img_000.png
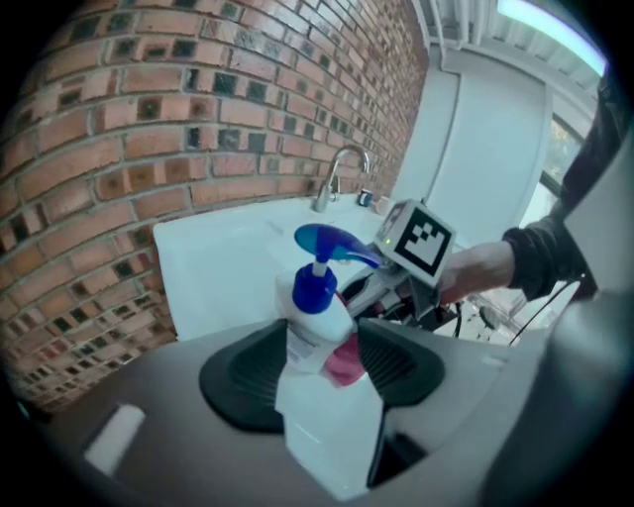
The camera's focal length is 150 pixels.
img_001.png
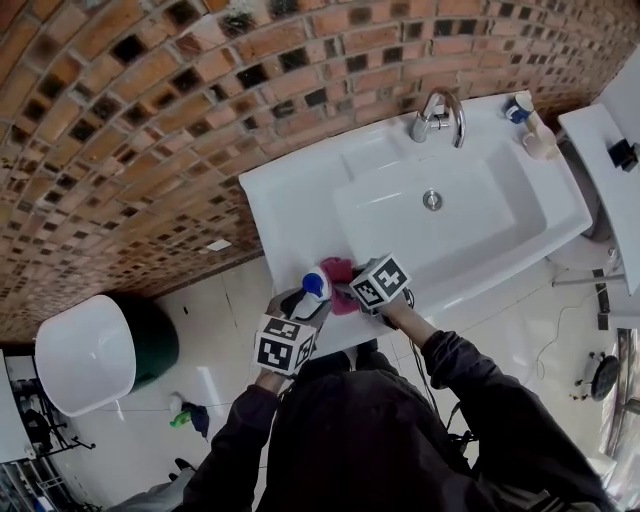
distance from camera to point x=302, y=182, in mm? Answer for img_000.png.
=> 511 millimeters
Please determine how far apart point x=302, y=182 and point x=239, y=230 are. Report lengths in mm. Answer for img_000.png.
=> 290 millimeters
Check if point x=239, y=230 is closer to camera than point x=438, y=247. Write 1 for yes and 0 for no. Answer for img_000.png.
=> 0
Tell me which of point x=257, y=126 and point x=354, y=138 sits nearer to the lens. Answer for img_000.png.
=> point x=257, y=126
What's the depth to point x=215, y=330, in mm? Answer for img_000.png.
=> 160 millimeters
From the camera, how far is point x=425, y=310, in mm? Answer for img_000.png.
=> 126 millimeters
